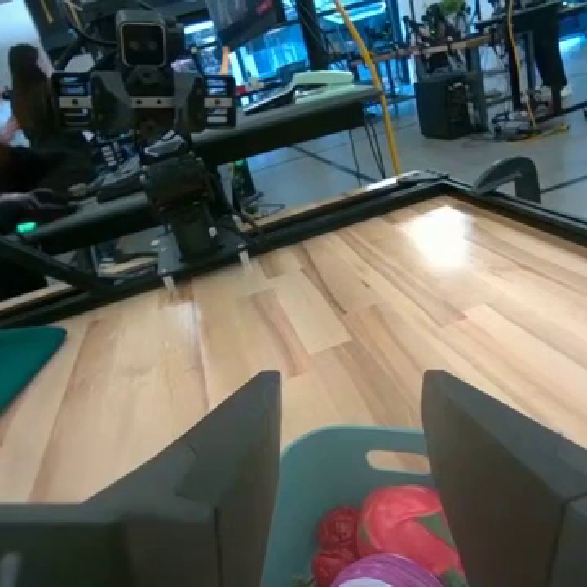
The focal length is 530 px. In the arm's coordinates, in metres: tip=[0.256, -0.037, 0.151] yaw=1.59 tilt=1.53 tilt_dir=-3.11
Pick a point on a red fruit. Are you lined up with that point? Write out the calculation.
Red fruit: pixel (336, 529)
Where the gripper would land, going straight down: below the image
Error right in the image ≈ -0.039 m
Error up in the image ≈ 0.107 m
Image right, in the arm's axes = (cos(yaw), sin(yaw)) = (cos(1.59), sin(1.59)) = (-0.019, 1.000)
Image up, in the arm's axes = (-sin(yaw), cos(yaw)) = (-1.000, -0.019)
Move = error right × image right + error up × image up = -0.039 × (-0.019, 1.000) + 0.107 × (-1.000, -0.019) = (-0.106, -0.041) m
Goal = tip + move = (0.256, -0.037) + (-0.106, -0.041) = (0.150, -0.078) m
Distance to move = √((-0.106)² + (-0.041)²) = 0.114 m
Lined up (within 0.02 m)? 0.114 ≥ 0.02, so no
